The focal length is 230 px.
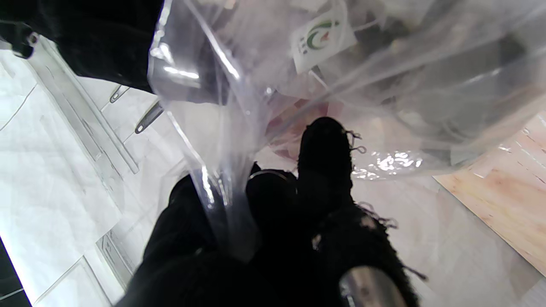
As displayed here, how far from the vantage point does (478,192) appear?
378 millimetres

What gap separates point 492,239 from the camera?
45.9 centimetres

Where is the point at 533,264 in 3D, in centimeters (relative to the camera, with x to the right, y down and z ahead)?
(49.5, 19.9, 42.9)

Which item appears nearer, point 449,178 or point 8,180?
point 449,178

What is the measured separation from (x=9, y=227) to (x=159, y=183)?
1.508ft

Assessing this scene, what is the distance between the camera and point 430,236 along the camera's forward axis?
1.556ft

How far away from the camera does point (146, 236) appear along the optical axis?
1.860 feet

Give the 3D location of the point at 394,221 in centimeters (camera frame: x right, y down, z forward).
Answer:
(25.7, 13.0, 48.7)

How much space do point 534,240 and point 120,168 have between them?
84.8 centimetres

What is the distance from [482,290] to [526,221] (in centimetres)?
20.8

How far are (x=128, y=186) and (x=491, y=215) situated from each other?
780mm

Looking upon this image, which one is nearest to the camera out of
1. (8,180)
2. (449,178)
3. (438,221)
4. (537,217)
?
(537,217)

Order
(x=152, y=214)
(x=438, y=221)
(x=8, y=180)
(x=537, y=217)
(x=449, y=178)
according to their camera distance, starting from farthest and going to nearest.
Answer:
(x=8, y=180) > (x=152, y=214) > (x=438, y=221) > (x=449, y=178) > (x=537, y=217)

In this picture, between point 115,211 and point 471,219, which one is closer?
point 471,219

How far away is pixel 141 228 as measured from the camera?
1.875 ft

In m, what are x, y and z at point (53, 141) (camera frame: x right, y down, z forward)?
(-0.613, -0.051, 0.644)

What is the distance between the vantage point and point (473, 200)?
0.420 m

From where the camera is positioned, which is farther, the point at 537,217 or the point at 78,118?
the point at 78,118

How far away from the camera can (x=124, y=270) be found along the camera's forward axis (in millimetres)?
560

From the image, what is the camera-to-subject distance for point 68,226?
602mm

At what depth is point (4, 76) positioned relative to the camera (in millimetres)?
695

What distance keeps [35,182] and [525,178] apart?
40.08 inches

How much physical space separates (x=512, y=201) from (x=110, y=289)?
2.642 ft
